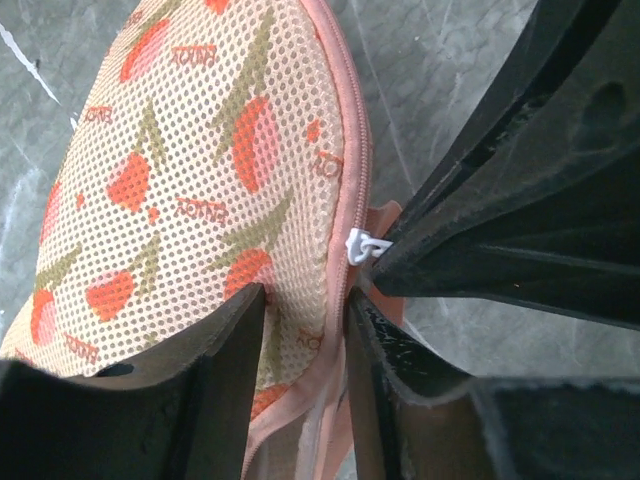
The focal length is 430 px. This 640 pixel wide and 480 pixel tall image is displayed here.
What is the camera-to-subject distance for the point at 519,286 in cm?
10.7

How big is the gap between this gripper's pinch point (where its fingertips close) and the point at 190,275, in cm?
4.2

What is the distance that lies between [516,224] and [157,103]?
12.9 centimetres

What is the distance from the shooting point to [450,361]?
21.5 centimetres

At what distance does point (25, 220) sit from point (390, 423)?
26.8 cm

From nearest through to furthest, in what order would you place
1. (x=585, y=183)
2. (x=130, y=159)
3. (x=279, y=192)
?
(x=585, y=183) < (x=279, y=192) < (x=130, y=159)

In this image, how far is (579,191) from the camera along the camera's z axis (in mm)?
78

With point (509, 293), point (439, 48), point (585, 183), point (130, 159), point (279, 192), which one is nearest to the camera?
point (585, 183)

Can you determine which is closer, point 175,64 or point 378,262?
point 378,262

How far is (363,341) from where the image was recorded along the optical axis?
0.10m

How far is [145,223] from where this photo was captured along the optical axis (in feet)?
0.53

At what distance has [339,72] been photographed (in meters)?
0.12

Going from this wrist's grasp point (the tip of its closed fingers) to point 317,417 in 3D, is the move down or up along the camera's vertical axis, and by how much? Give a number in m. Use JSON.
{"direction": "down", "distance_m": 0.041}

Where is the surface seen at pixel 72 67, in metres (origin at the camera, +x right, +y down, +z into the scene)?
(-0.142, -0.099, 0.246)

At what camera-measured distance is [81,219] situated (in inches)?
6.76

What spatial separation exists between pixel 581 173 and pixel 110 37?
0.26 metres

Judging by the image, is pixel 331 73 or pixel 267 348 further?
pixel 267 348

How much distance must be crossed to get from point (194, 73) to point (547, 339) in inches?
7.69

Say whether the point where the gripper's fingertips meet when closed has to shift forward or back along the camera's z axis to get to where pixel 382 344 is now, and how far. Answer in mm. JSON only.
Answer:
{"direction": "back", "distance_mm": 58}

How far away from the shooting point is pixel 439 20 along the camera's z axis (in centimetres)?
21.5

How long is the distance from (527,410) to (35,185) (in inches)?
11.30

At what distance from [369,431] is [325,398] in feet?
0.20

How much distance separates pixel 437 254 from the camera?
0.10 meters

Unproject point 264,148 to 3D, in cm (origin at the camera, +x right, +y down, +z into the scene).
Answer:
(-1.8, -2.9, 13.8)

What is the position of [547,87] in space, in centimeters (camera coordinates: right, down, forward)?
(3.9, -2.6, 7.4)

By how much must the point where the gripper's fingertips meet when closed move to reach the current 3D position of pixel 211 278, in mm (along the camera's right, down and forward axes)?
(-33, -5, 5)

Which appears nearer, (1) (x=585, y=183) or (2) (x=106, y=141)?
(1) (x=585, y=183)
